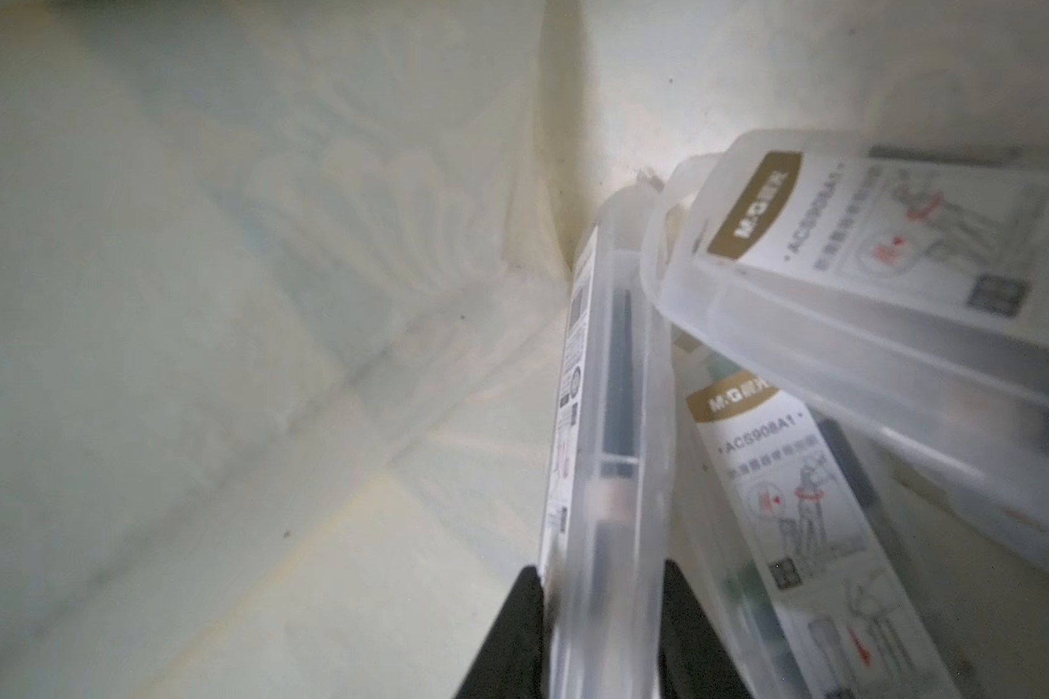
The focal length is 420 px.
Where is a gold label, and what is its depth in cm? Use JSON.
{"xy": [764, 197], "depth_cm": 8.1}
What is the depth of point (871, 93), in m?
0.078
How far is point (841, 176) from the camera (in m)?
0.074
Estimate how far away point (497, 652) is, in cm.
6.8
